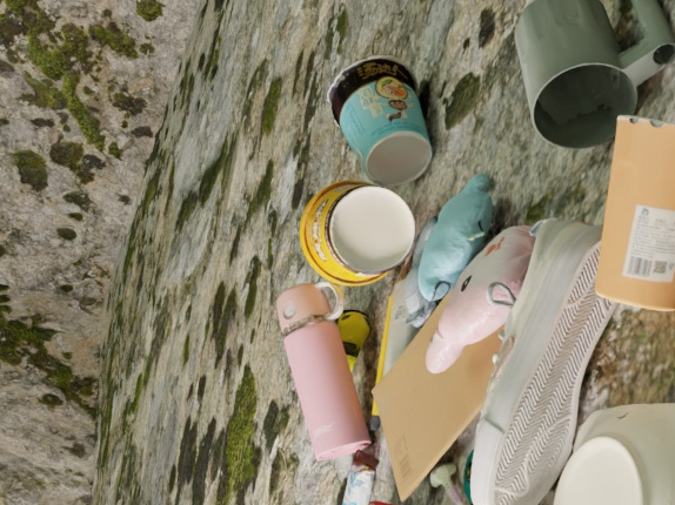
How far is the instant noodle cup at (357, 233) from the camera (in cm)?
117.4
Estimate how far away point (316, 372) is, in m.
1.194
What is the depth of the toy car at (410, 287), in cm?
111.7
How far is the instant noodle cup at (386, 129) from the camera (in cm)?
121.7
